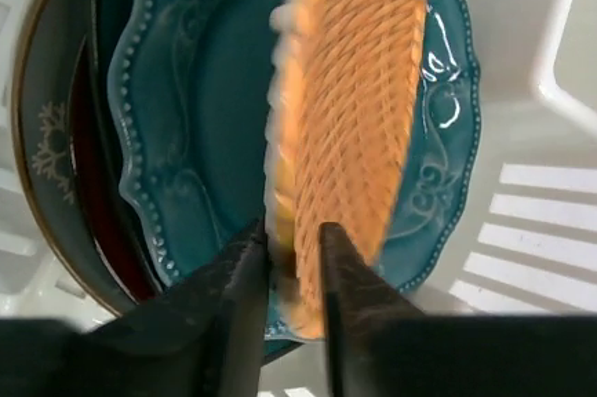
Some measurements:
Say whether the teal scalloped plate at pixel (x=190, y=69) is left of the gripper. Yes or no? yes
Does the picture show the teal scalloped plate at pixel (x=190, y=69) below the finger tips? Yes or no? no
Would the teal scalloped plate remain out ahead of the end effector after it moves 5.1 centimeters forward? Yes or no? yes
